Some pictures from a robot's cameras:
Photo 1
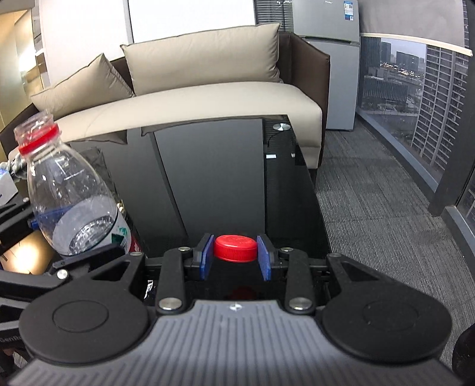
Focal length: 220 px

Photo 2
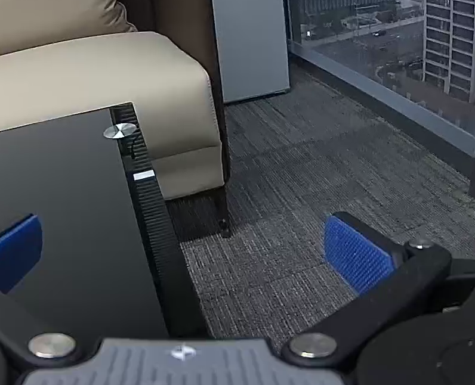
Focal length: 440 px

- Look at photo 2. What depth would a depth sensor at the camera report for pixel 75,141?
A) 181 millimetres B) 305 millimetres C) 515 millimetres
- C) 515 millimetres
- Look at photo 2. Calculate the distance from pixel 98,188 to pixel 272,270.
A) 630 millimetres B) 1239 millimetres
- A) 630 millimetres
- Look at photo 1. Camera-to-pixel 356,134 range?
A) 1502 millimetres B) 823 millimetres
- A) 1502 millimetres
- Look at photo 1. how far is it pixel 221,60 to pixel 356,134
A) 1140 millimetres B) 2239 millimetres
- A) 1140 millimetres
